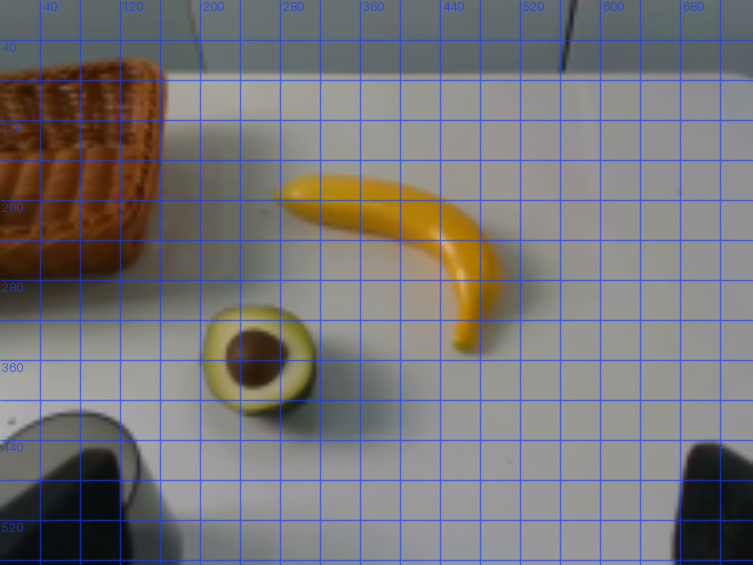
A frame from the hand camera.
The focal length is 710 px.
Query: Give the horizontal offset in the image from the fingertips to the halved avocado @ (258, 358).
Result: 0.061 metres left.
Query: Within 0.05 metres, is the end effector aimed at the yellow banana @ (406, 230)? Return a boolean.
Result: False
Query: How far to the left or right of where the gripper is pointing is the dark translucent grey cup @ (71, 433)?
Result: 0.131 metres left.
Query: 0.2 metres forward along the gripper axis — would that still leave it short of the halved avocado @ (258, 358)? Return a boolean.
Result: True
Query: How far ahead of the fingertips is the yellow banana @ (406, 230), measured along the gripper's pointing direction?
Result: ~0.378 metres.
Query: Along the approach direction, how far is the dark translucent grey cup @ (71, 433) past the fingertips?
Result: ~0.170 metres.
